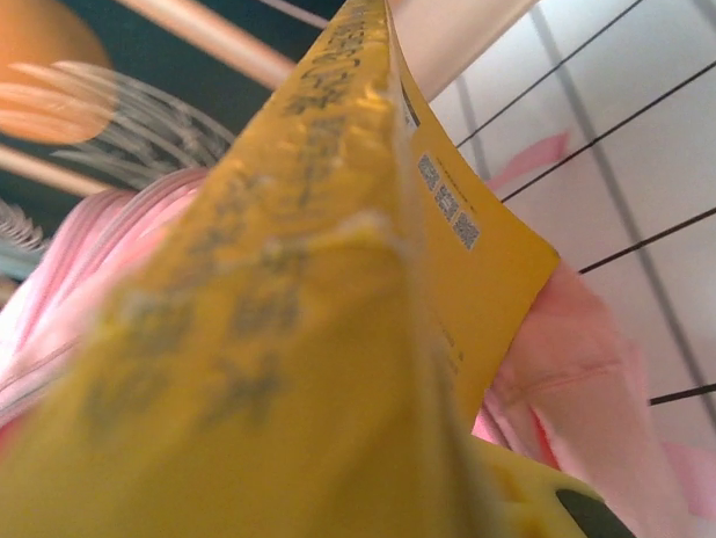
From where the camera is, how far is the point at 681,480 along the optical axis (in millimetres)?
253

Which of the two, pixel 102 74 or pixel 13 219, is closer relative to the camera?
pixel 102 74

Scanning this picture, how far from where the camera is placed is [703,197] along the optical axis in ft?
0.950

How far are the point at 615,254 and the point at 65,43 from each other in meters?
0.603

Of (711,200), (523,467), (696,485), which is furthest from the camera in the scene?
(711,200)

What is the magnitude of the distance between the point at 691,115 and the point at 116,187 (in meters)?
0.727

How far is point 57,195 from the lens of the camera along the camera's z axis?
72.1cm

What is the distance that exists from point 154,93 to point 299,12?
0.708 ft

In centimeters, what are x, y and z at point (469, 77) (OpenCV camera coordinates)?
(12.7, -21.8, 51.9)

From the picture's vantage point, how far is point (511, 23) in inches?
19.39

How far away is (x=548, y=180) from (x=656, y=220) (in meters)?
0.100

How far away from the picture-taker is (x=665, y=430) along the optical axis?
267 mm

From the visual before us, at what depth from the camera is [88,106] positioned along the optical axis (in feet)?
1.924

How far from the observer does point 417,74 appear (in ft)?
1.835

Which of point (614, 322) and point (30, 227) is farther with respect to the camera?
point (30, 227)

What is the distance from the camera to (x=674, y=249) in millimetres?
293

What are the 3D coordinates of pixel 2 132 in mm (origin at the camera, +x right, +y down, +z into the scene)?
(-484, -186, 615)

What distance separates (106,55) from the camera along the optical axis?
0.529m

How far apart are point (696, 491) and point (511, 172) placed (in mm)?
280

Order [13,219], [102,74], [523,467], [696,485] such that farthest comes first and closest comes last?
[13,219] → [102,74] → [696,485] → [523,467]

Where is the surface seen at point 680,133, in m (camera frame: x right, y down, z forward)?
(0.221, -0.093, 0.313)

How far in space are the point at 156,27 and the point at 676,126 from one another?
1.677 ft

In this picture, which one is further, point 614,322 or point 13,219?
point 13,219
